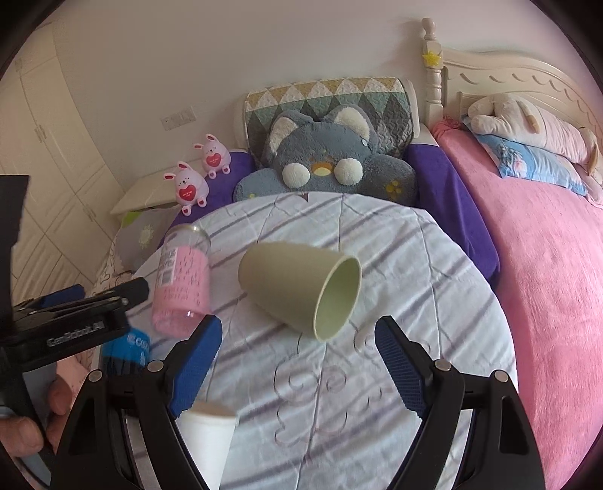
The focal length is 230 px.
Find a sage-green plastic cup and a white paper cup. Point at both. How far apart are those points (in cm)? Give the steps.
Sage-green plastic cup: at (308, 286), depth ~ 17.2 cm
White paper cup: at (206, 426), depth ~ 12.9 cm
Difference across the image ~ 12.7 cm
Depth difference = 17.2 - 12.9 = 4.3 cm
Total distance = sqrt(difference across the image**2 + depth difference**2) = sqrt(12.7**2 + 4.3**2) = 13.4 cm
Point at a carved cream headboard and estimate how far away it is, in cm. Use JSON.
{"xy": [453, 91], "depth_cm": 63.9}
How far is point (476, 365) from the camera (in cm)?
15.5
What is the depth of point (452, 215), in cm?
46.1
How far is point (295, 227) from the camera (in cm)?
31.9
